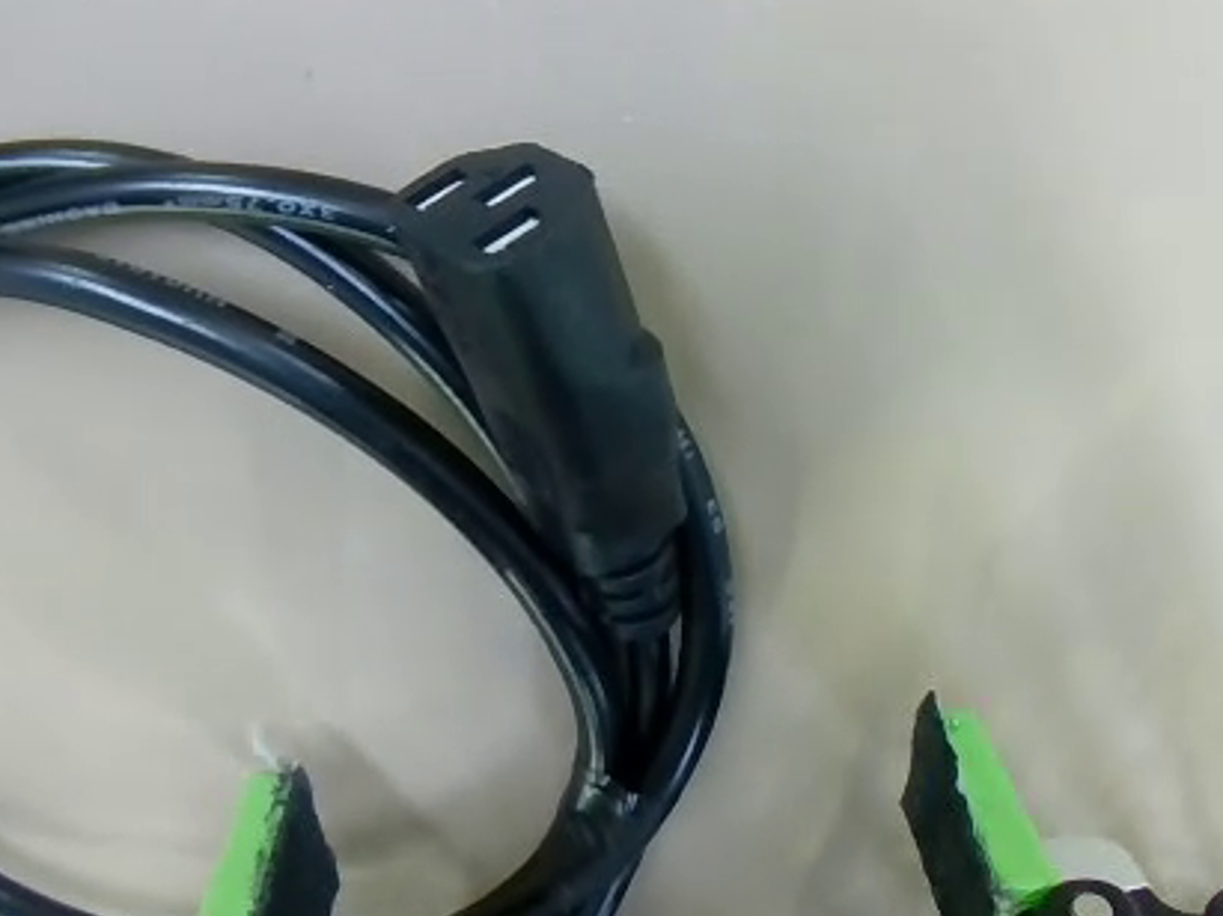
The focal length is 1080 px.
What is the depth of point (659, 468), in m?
0.11
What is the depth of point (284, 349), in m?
0.12
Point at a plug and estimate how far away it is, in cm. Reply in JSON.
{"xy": [504, 230], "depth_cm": 9.5}
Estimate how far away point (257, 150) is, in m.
0.12
